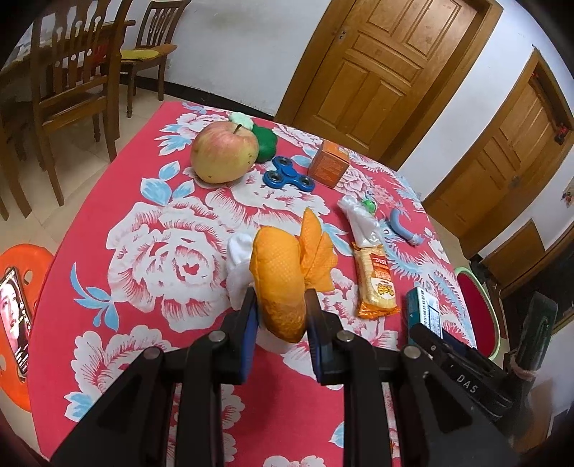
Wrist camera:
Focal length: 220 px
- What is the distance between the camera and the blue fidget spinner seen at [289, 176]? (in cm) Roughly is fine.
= 28
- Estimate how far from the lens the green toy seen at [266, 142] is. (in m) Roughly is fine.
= 0.29
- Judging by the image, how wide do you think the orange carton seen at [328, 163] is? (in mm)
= 48
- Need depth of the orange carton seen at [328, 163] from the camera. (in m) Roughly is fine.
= 0.29
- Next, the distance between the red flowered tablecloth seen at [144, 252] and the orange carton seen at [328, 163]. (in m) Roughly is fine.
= 0.25
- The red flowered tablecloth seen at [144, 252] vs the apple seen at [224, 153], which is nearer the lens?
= red flowered tablecloth
